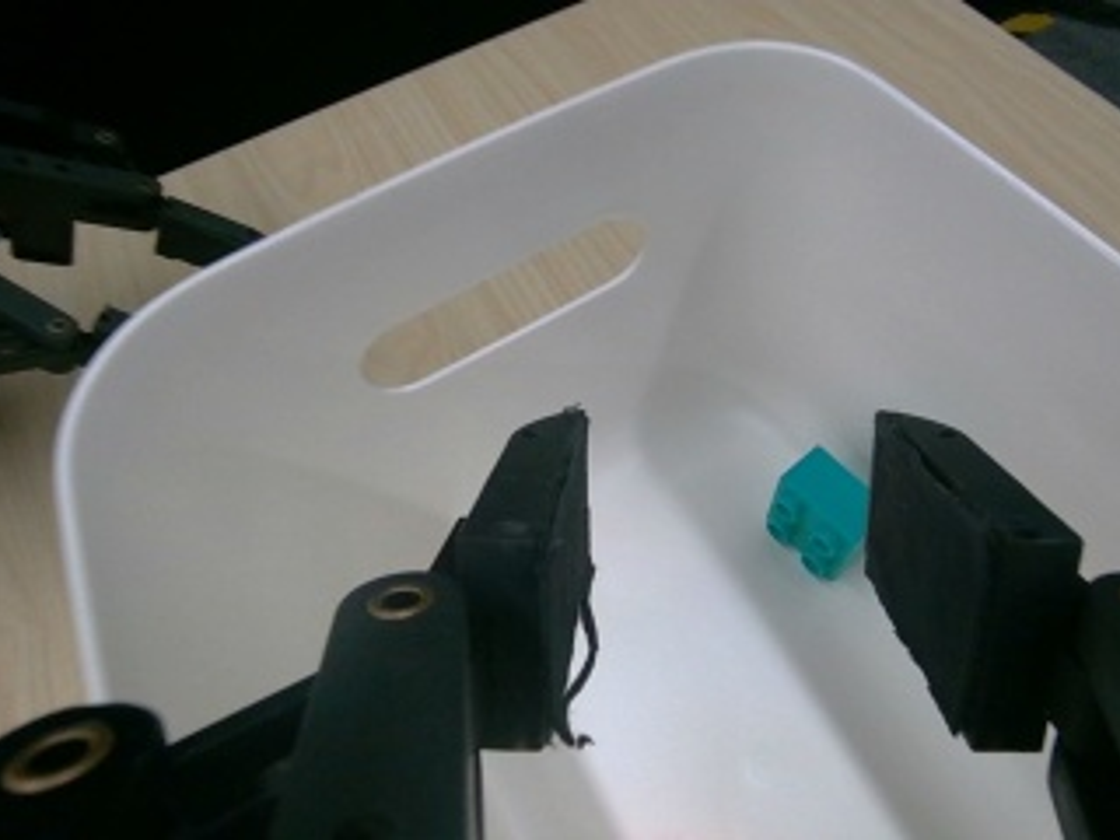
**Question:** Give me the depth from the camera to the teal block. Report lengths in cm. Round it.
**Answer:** 24

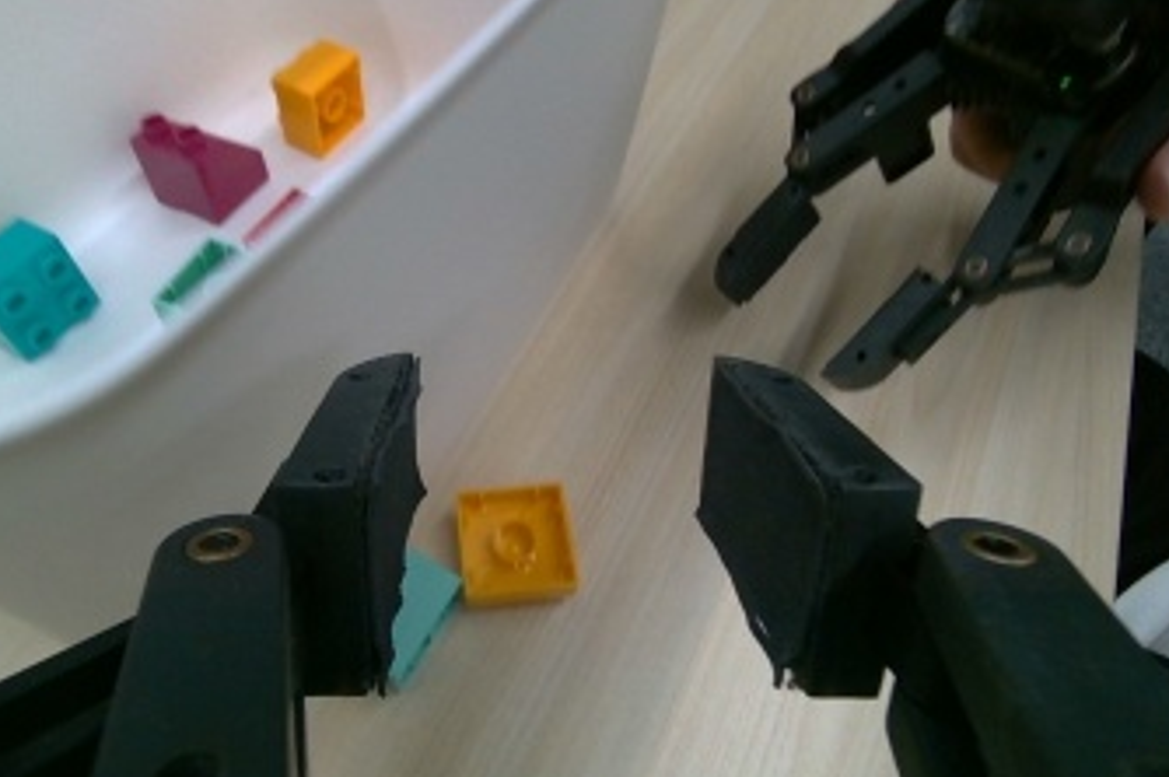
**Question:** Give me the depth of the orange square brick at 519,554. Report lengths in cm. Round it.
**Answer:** 22

